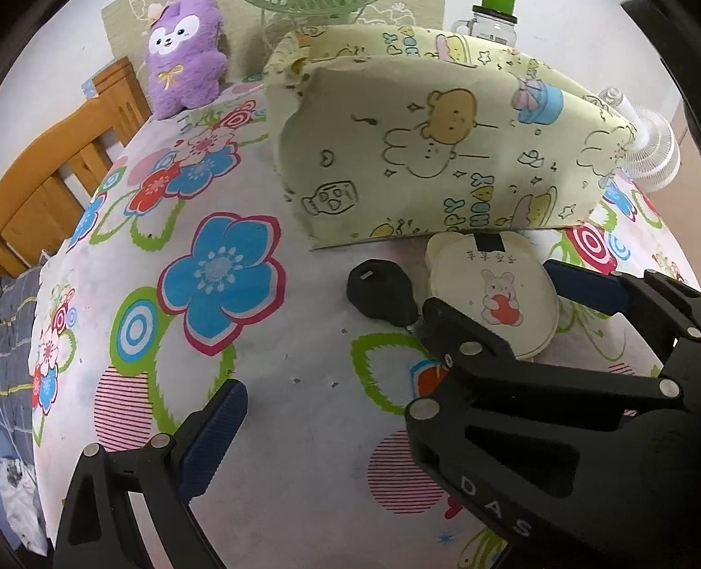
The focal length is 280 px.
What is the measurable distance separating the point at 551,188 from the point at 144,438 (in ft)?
0.838

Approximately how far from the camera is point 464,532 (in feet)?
0.251

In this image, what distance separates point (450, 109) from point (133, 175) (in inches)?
12.79

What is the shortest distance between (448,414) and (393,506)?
0.215ft

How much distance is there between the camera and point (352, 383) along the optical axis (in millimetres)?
116

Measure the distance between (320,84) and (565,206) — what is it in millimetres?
156

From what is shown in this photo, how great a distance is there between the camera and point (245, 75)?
14.67 inches

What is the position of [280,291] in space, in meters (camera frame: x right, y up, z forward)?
(-0.036, -0.004, 0.141)

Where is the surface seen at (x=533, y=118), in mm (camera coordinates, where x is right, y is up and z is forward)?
(73, 69, 81)

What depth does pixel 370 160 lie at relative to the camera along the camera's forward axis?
0.331 feet

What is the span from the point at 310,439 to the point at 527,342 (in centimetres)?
10.7

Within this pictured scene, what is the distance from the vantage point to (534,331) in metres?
0.112

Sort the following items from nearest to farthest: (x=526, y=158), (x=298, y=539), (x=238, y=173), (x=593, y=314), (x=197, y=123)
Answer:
(x=298, y=539) → (x=526, y=158) → (x=593, y=314) → (x=238, y=173) → (x=197, y=123)

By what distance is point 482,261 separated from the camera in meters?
0.134

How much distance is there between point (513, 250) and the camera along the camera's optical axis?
136 millimetres

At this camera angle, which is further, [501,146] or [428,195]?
[428,195]

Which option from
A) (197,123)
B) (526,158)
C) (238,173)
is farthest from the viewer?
(197,123)

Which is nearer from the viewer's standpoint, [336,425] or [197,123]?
[336,425]

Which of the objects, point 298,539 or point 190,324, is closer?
point 298,539

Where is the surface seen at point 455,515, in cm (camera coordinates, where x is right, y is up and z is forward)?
(4.4, -9.6, 8.2)

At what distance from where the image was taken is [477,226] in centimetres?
14.5

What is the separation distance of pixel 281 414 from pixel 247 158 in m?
0.201

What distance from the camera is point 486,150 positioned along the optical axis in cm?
9.7
